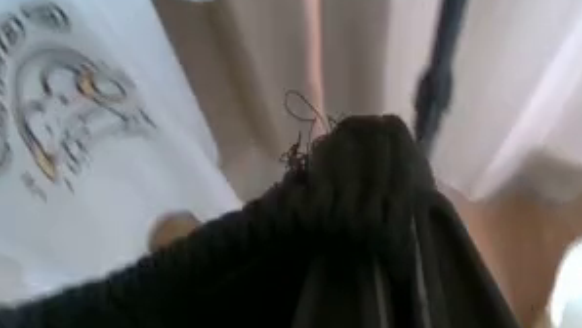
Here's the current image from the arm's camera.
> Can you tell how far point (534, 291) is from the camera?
1.245 metres
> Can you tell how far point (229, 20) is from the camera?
0.743 metres
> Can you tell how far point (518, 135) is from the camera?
1.051 metres
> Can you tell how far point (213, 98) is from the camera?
0.964 metres
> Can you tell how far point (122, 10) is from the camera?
0.624 metres
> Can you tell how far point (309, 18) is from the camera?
0.861 metres
